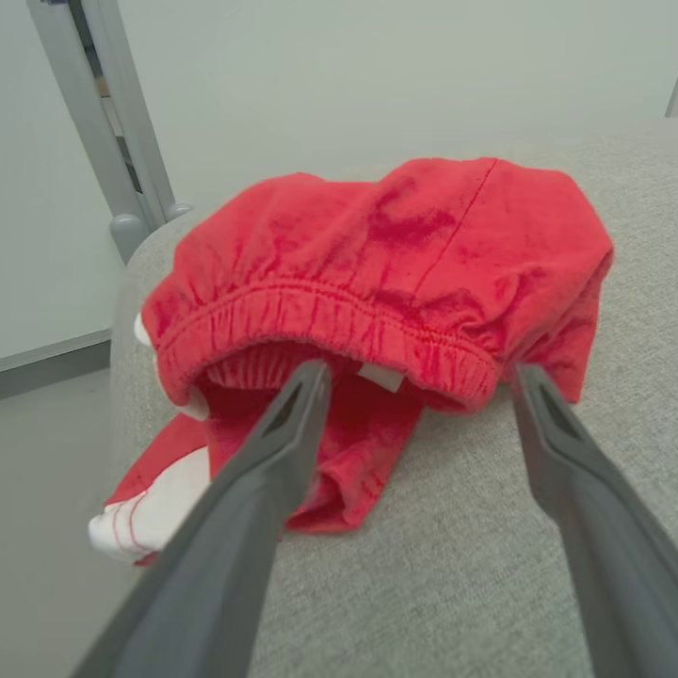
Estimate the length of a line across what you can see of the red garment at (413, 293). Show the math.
True size ≈ 16.4 cm
Endpoints: (209, 411), (583, 196)
Size in the image = √((583 - 209)² + (411 - 196)²) = 431 px
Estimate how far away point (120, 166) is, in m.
0.562
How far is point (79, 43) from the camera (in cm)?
48.0
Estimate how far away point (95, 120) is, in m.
0.524
